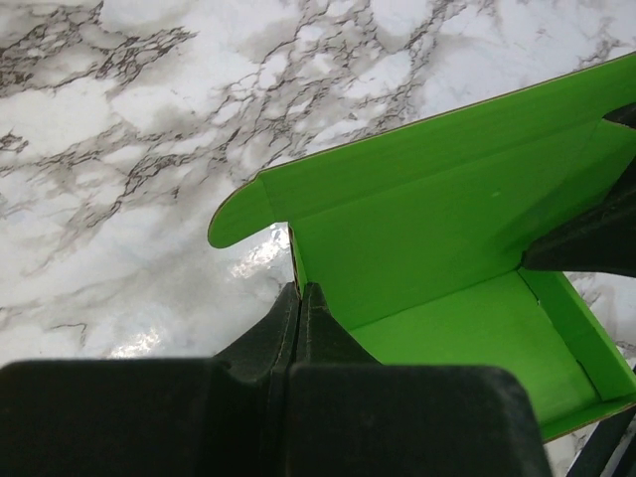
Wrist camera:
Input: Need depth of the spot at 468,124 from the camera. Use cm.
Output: 11.8
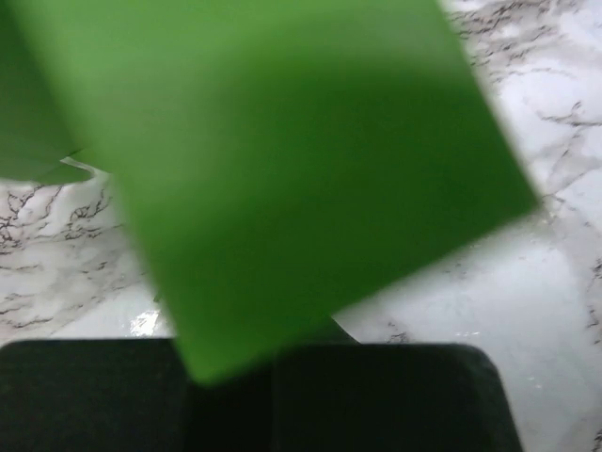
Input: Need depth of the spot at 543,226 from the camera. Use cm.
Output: 15.5
